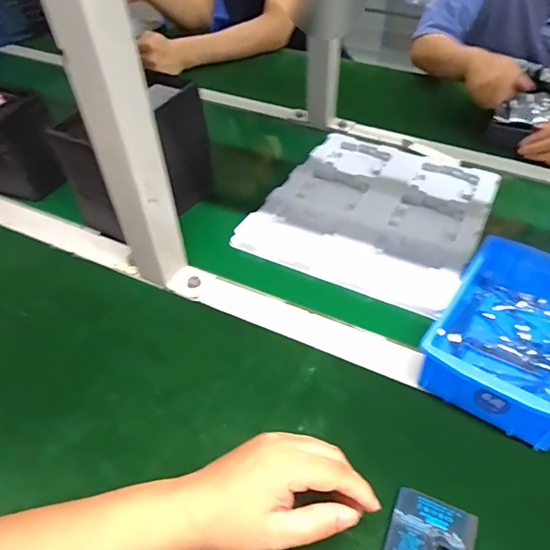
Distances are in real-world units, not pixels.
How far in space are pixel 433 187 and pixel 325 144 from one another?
0.194 m

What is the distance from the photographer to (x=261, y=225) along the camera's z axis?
58.4 cm

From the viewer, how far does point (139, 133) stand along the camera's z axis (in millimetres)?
405

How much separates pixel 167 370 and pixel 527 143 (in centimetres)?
66.2

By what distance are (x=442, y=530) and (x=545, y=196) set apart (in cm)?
53.6

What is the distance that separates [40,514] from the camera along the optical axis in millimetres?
291

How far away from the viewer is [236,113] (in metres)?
1.246

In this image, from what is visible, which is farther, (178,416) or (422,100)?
(422,100)

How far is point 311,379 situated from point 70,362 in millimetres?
232

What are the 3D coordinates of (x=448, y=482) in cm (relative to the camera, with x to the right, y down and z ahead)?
(14.3, 17.1, 34.6)

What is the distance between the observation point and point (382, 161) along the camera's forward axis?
0.703 metres

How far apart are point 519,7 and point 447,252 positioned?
2.158 ft

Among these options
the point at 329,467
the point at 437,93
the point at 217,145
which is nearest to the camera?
the point at 329,467

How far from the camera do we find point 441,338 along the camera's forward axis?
0.441 metres

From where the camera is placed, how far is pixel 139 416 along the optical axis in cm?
39.6

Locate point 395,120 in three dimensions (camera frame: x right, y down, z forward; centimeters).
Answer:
(27.4, -34.5, 99.1)

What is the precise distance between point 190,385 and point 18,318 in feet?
0.707

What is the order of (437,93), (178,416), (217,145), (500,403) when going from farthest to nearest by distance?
(217,145), (437,93), (178,416), (500,403)

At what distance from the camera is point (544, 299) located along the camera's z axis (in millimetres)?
470

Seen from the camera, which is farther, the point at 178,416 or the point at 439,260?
the point at 439,260

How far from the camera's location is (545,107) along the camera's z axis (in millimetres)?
747

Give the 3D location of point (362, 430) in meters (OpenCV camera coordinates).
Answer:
(0.077, 0.136, 0.373)

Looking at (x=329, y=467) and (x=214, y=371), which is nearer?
(x=329, y=467)
